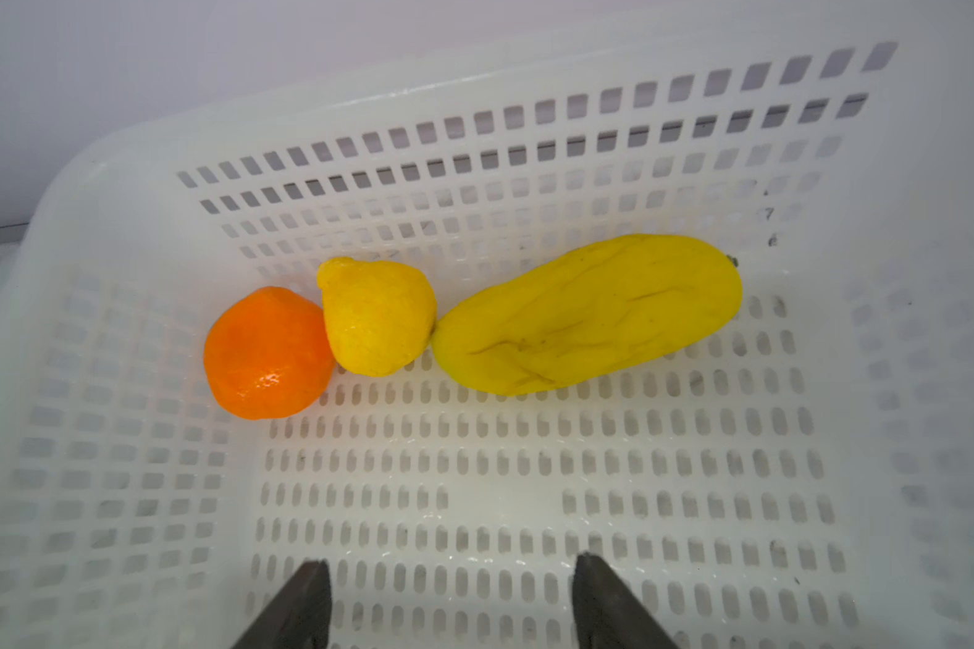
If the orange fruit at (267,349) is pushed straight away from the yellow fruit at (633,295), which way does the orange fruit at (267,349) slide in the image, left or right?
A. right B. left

B

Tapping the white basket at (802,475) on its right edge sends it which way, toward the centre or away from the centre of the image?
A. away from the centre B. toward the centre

B

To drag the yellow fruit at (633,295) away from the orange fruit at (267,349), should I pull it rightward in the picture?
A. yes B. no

A

